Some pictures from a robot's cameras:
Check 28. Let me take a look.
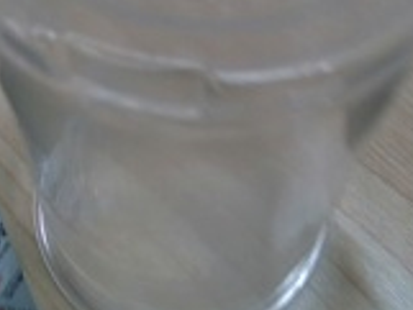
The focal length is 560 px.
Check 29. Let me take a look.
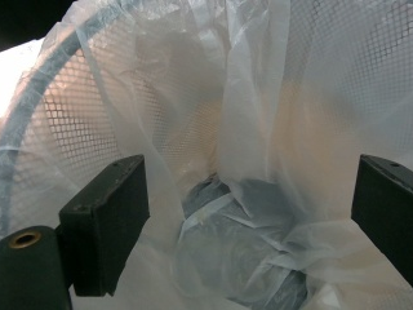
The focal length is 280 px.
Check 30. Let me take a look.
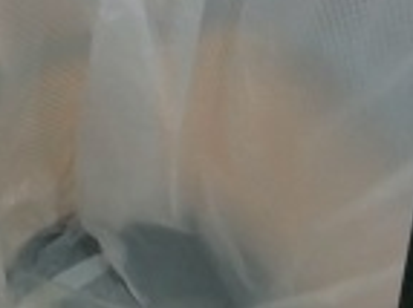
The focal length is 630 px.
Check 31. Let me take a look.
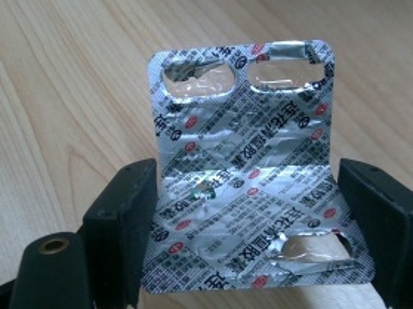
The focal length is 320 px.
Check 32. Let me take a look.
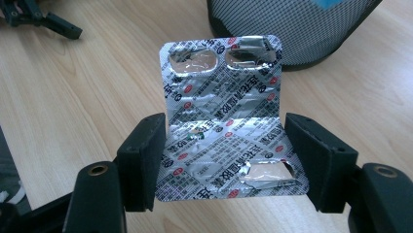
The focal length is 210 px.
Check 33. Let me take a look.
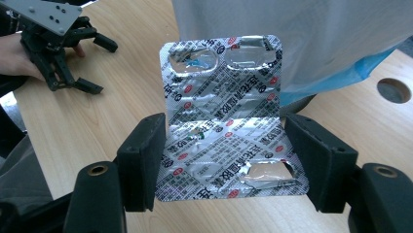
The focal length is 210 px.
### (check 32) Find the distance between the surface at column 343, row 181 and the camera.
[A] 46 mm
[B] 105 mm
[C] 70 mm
[C]

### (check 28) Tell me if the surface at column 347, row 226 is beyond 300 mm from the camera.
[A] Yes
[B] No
[B]

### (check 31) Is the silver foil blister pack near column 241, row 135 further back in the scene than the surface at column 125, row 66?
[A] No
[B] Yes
[A]

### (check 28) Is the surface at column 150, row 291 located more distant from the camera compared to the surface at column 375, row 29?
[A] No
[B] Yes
[A]

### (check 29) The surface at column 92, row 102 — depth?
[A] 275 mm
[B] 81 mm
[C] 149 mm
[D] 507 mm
[C]

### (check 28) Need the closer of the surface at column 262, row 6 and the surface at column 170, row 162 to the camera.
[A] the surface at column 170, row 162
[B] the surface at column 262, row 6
[A]

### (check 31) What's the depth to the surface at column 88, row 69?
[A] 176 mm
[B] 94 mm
[A]

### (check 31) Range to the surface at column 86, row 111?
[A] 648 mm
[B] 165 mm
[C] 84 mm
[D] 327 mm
[B]

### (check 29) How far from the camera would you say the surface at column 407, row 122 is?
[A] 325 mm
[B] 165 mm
[B]

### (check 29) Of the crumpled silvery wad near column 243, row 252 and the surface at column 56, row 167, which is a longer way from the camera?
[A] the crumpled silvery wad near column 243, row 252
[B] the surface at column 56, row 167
[A]

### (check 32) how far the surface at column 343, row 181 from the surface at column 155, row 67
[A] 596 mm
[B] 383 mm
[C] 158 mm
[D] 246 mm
[D]

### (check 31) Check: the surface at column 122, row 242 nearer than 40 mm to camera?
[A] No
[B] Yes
[A]

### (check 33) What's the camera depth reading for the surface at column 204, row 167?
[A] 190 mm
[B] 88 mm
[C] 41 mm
[B]

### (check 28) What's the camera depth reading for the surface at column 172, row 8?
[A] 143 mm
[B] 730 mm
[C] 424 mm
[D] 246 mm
[A]

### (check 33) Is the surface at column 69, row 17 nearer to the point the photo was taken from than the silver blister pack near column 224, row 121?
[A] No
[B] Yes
[A]

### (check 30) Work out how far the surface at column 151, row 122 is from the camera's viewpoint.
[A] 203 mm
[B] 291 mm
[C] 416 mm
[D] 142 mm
[B]

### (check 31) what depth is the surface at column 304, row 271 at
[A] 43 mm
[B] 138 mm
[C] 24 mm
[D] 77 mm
[D]

